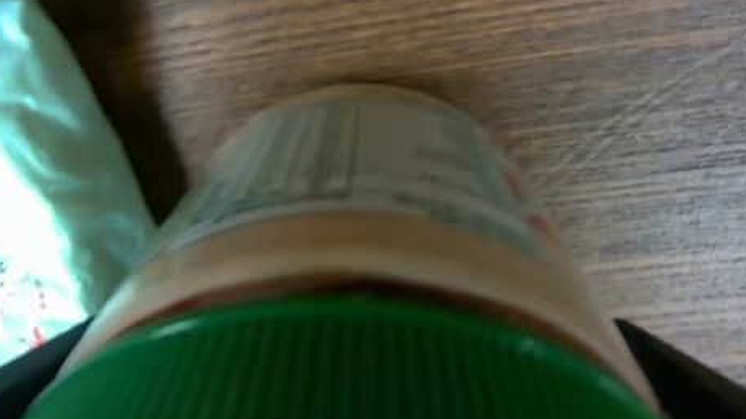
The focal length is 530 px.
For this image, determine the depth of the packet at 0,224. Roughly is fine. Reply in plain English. 8cm, roughly.
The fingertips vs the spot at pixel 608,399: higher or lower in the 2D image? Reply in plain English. In the 2D image, the fingertips appear higher than the spot at pixel 608,399.
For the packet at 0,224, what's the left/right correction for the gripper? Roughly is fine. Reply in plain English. Probably 6cm to the left.
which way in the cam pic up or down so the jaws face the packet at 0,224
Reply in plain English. Looks like up.
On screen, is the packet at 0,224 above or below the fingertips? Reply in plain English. In the picture, the packet at 0,224 is above the fingertips.
